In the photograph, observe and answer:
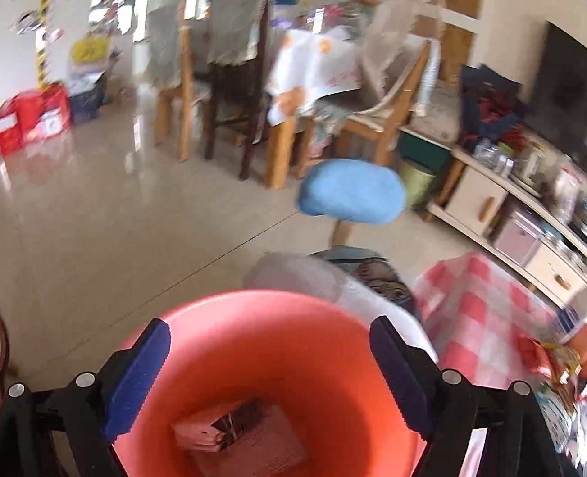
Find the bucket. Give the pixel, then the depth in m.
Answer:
(270, 309), 0.208 m

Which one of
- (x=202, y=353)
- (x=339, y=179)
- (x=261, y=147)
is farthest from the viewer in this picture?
(x=261, y=147)

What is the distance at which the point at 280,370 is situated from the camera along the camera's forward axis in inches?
9.57

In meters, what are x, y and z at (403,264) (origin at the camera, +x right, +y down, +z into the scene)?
(0.472, 0.108, 1.110)

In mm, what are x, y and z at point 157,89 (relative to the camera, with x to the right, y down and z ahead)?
(-735, -842, 1242)

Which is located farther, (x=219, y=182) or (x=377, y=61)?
(x=219, y=182)

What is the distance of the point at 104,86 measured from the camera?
206.1cm

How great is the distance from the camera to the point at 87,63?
1709 mm

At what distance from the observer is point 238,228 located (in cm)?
108.3

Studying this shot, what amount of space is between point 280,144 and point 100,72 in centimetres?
234.1

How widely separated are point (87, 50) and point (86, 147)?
4.167ft

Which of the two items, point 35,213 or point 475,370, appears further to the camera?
point 35,213

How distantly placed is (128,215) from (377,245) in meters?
1.083

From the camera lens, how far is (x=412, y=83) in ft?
3.170

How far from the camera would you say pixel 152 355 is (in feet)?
0.274

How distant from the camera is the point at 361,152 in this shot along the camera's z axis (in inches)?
68.71

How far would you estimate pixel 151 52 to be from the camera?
1.129m

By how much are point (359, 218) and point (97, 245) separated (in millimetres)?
924
